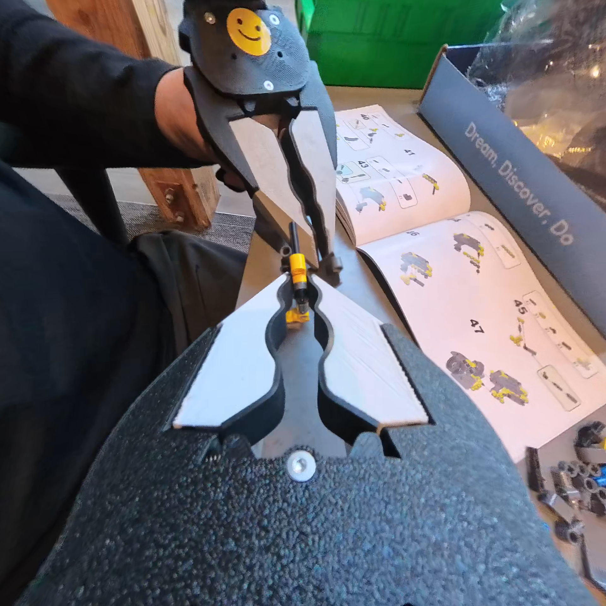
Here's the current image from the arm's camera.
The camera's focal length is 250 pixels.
Question: Okay, the black axle at column 293, row 234 versus the dark blue box at column 511, row 170: which one's closer to the camera?
Answer: the black axle

Question: Checking: how far is the wooden table leg at column 170, row 183 from my camera right now? Say it as you would aloud.
Answer: eighty-nine centimetres

Question: Checking: how far is pixel column 218, row 233 from my camera right now? Say it as you would aloud.
Answer: one hundred seven centimetres

Question: Could you estimate how far the green bin at column 393, row 42 is from the camera? Say it as you would aloud.
Answer: twenty-nine centimetres

Question: Find out if pixel column 104, row 401 is farther than 44 centimetres from the camera
Answer yes or no.
Answer: no

Question: Estimate how far from the lens pixel column 281, row 47 is. Say it as you would aloud.
Answer: sixteen centimetres

Question: What's the z-distance of the yellow beam assembly at column 297, row 272 from the camera? Say it as you would aloud.
Answer: fourteen centimetres

Question: The round yellow sticker at column 249, row 31 vs pixel column 506, row 345: is the first one nearer the camera? Answer yes or no.
Answer: yes

